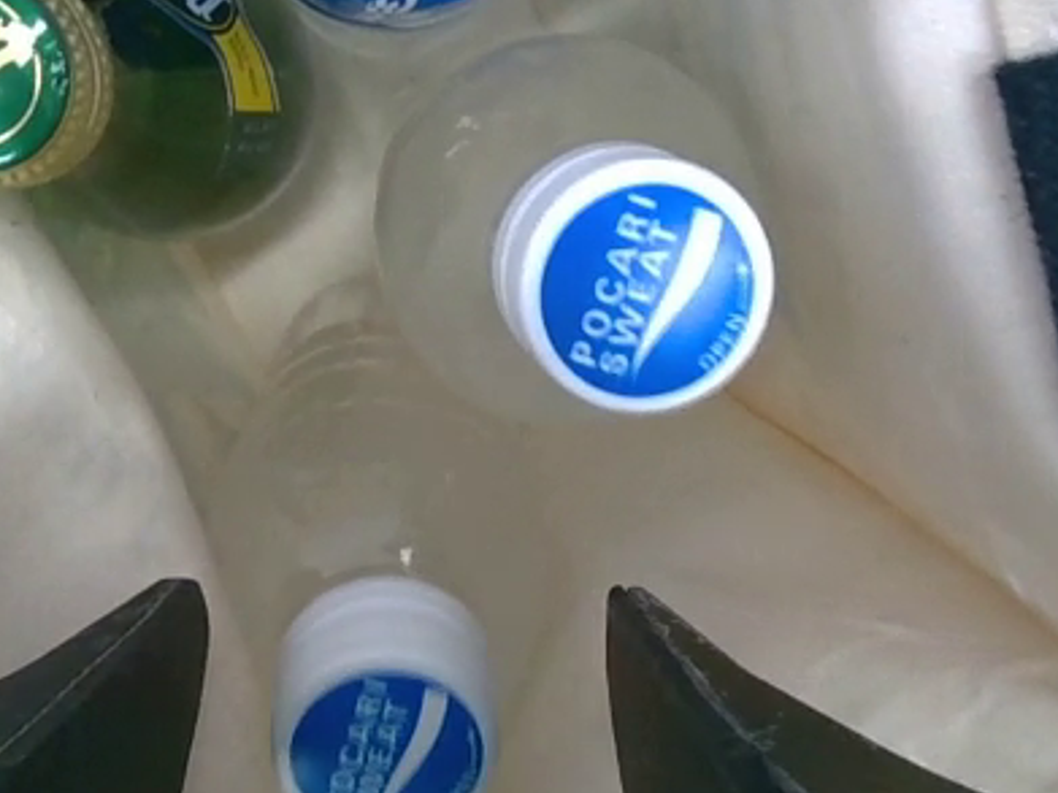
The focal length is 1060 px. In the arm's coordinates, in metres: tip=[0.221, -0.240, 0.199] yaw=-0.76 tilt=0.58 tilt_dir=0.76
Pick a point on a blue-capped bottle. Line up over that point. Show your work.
Blue-capped bottle: at (428, 610)
Going straight down, the gripper lands at: (402, 602)
Error right in the picture ≈ 0.004 m
Error up in the picture ≈ 0.001 m
Picture right, in the arm's axes = (cos(yaw), sin(yaw)) = (cos(-0.76), sin(-0.76)) = (0.725, -0.689)
Picture up, in the arm's axes = (-sin(yaw), cos(yaw)) = (0.689, 0.725)
Move = error right × picture right + error up × picture up = 0.004 × (0.725, -0.689) + 0.001 × (0.689, 0.725) = (0.004, -0.002) m
Target = tip + move = (0.221, -0.240) + (0.004, -0.002) = (0.225, -0.242) m
Distance to move = √(0.004² + (-0.002)²) = 0.004 m
Lined up before the move (within 0.02 m)? 0.004 < 0.02, so yes
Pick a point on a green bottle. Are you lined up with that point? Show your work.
Green bottle: at (31, 87)
Going straight down, the gripper lands at: (402, 602)
Error right in the picture ≈ -0.046 m
Error up in the picture ≈ 0.068 m
Picture right, in the arm's axes = (cos(yaw), sin(yaw)) = (cos(-0.76), sin(-0.76)) = (0.725, -0.689)
Picture up, in the arm's axes = (-sin(yaw), cos(yaw)) = (0.689, 0.725)
Move = error right × picture right + error up × picture up = -0.046 × (0.725, -0.689) + 0.068 × (0.689, 0.725) = (0.014, 0.081) m
Target = tip + move = (0.221, -0.240) + (0.014, 0.081) = (0.235, -0.159) m
Distance to move = √(0.014² + 0.081²) = 0.082 m
Lined up (within 0.02 m)? 0.082 ≥ 0.02, so no
